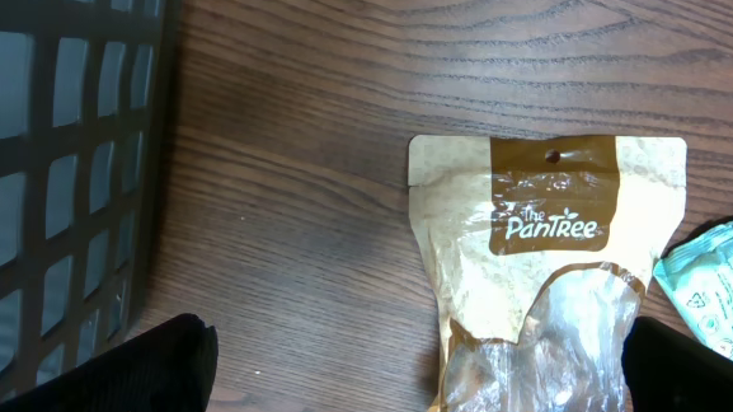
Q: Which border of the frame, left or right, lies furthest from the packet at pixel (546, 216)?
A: Left
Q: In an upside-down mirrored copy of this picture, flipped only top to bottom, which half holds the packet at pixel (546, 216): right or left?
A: Right
